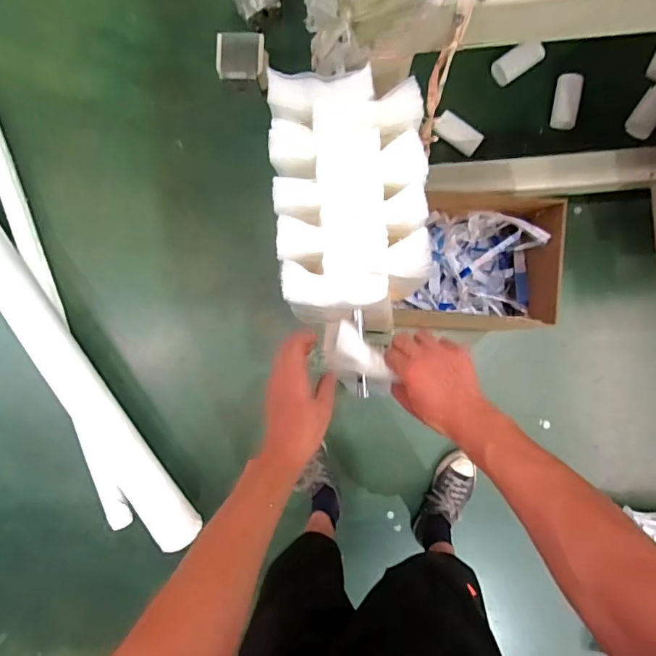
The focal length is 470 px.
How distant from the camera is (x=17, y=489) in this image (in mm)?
1410

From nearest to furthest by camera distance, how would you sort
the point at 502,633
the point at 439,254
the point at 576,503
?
1. the point at 576,503
2. the point at 439,254
3. the point at 502,633

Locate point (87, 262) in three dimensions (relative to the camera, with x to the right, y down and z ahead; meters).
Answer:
(-0.681, -0.186, 1.346)

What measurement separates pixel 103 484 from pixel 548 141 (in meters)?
1.597

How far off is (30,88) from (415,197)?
1330 millimetres

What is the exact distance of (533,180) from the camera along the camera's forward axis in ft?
3.693

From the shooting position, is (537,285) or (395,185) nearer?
(395,185)

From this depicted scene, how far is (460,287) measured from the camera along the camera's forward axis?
3.690ft

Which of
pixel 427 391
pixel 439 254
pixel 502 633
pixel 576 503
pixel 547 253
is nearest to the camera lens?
pixel 576 503

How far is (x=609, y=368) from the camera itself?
4.727 ft

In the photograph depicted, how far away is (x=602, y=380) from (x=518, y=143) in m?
0.760

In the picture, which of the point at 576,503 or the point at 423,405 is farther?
the point at 423,405

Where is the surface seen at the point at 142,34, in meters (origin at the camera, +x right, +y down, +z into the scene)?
(-0.514, -0.813, 1.314)

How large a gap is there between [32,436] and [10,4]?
4.105 ft

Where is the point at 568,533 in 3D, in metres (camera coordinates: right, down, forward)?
(0.187, 0.160, 0.369)

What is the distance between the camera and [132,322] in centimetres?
134.0

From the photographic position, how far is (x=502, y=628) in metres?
1.289

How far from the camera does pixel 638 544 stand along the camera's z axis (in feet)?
1.111

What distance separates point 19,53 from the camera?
1339mm

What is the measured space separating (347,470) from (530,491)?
0.960 meters

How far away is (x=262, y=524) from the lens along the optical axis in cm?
44.3

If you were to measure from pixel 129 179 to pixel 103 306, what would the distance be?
366 mm

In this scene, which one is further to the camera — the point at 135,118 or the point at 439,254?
the point at 135,118
